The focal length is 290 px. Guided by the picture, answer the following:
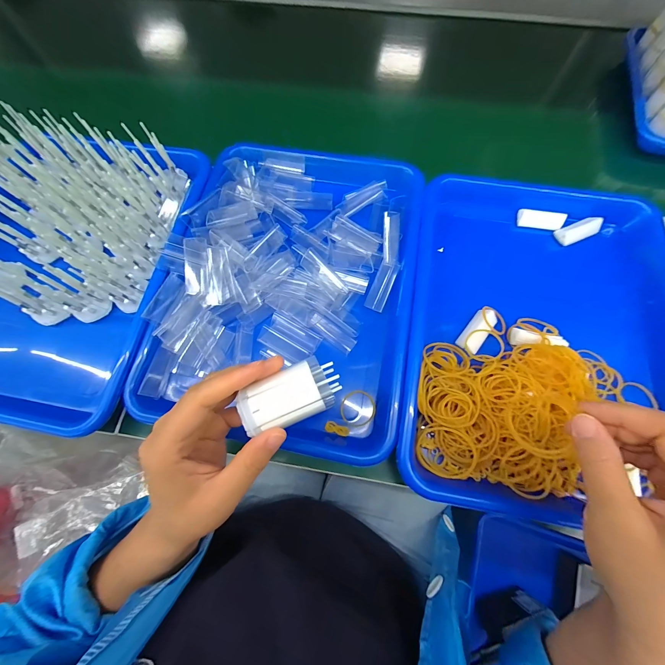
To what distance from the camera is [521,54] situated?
112.8cm

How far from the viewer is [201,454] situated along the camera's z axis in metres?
0.201

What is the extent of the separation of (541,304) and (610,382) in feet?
0.340

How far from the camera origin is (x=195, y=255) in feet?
0.937

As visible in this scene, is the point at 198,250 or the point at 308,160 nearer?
the point at 198,250

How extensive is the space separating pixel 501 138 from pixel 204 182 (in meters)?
1.472

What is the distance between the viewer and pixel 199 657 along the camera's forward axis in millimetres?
167

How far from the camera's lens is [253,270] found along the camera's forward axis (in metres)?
0.304

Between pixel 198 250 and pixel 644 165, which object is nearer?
pixel 198 250

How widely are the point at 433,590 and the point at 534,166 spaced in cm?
151.5

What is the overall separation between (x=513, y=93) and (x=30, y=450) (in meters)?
2.106

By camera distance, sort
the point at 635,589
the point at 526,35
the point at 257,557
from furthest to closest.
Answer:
the point at 526,35 → the point at 257,557 → the point at 635,589

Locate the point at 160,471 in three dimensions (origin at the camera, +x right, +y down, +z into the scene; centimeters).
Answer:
(-10.0, 8.1, 16.7)

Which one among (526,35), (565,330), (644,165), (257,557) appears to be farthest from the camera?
(526,35)

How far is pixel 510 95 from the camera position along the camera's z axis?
1229 millimetres

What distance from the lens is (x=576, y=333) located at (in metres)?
0.316

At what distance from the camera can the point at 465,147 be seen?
1348 millimetres

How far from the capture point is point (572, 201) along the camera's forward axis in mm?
321

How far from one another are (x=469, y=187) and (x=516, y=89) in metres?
1.365

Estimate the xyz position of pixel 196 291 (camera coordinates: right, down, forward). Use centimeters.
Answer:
(-13.2, -4.0, 27.9)

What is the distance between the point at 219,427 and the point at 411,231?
265mm

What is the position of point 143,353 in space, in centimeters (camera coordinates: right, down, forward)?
(-17.6, 1.9, 26.8)

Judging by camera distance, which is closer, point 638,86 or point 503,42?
point 638,86
